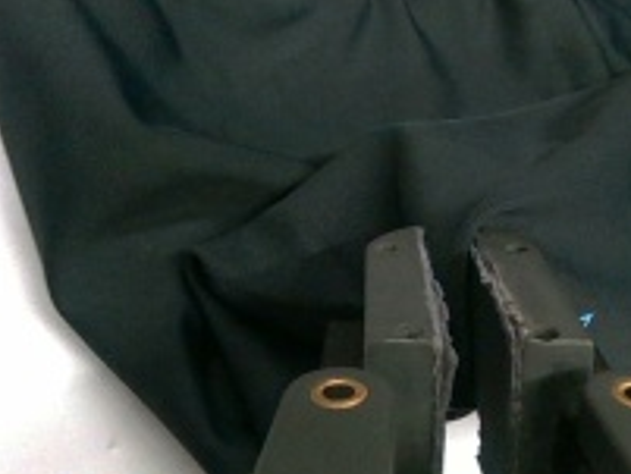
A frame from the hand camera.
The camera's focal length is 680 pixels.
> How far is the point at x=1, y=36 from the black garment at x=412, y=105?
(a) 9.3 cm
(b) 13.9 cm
a
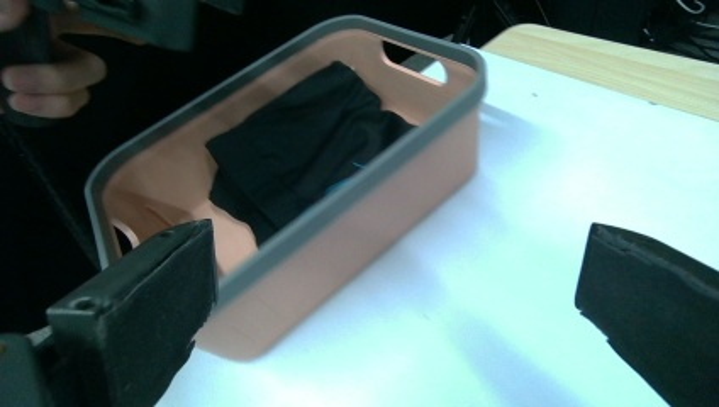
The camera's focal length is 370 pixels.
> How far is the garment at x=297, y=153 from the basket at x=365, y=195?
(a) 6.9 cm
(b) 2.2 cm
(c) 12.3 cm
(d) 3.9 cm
c
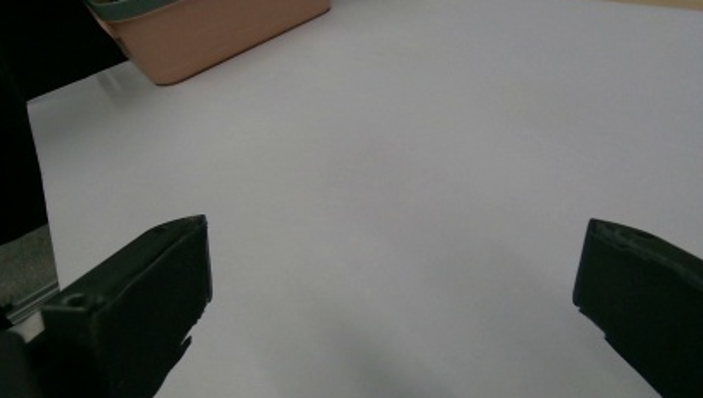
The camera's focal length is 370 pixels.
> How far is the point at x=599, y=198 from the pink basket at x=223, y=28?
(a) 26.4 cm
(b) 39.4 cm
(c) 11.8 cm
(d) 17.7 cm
b
